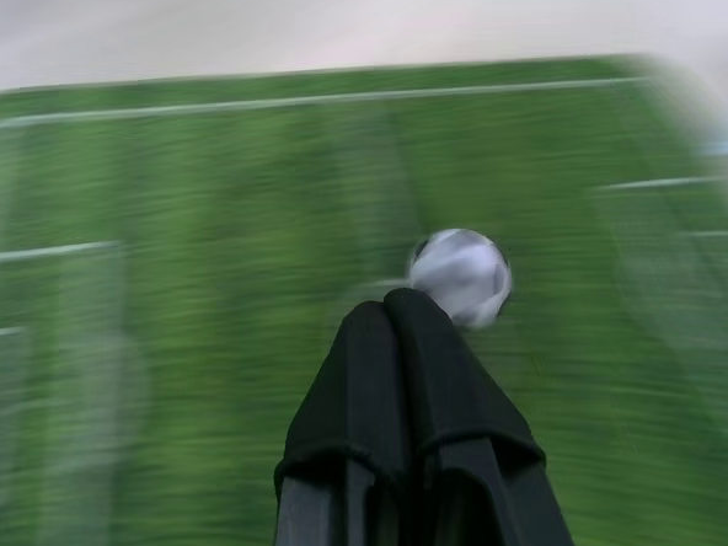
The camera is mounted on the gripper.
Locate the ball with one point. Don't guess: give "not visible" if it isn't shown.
(462, 276)
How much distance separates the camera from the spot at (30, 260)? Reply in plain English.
5 in or so.
